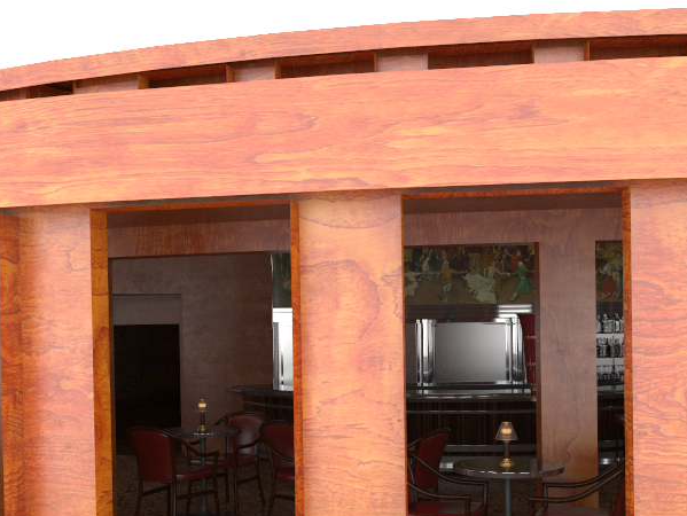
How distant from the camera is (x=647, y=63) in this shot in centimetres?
379

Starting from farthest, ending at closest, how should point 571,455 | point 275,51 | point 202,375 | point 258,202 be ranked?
1. point 202,375
2. point 275,51
3. point 571,455
4. point 258,202

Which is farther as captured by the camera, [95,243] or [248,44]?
[248,44]

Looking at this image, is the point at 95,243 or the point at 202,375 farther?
the point at 202,375

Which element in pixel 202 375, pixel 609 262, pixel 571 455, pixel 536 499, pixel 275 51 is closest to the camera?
pixel 536 499

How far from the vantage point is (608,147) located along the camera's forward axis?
3.78 metres

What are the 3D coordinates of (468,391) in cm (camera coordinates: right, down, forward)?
(162, 174, 1321)

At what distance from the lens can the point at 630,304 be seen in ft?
12.5

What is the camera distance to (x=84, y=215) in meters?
4.30

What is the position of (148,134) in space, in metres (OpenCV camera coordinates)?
(-0.77, -0.48, 4.02)

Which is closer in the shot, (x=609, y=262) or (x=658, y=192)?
(x=658, y=192)

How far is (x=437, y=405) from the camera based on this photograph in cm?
1302

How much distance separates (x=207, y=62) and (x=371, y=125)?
11.0 ft

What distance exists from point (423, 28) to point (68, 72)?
8.37 feet

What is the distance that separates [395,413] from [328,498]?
17.2 inches

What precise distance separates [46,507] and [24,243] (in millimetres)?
1144

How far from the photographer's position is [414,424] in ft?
43.0

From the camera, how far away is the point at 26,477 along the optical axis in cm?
429

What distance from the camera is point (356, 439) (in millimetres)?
4025

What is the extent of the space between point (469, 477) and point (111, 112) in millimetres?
9571

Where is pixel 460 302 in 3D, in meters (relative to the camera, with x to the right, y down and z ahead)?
(1.82, 0.69, 15.96)

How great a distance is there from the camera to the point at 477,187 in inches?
159

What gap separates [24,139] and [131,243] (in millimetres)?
2844
